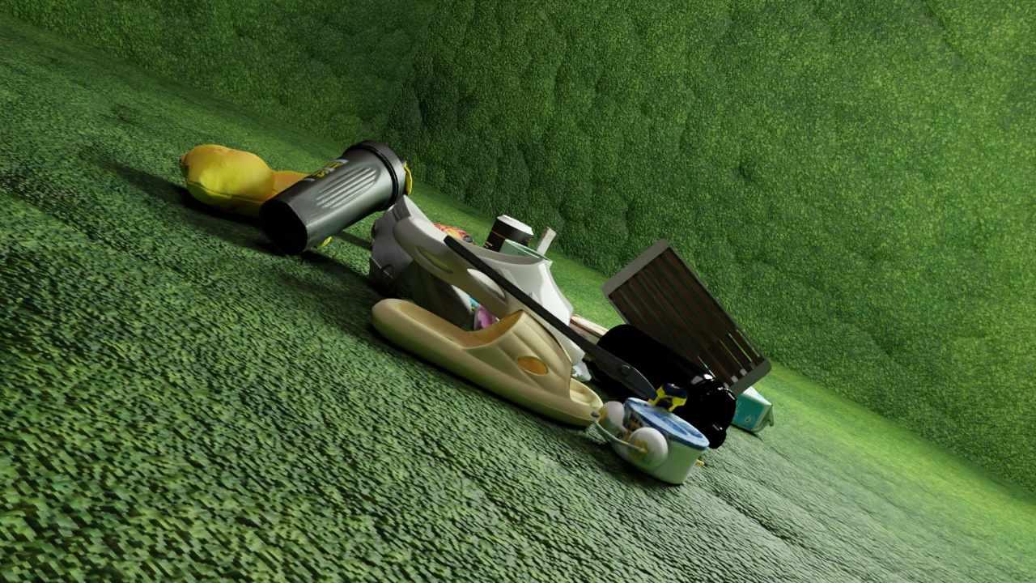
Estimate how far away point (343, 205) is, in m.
0.889
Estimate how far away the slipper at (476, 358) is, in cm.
75.1
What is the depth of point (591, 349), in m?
0.756
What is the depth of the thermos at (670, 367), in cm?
91.6
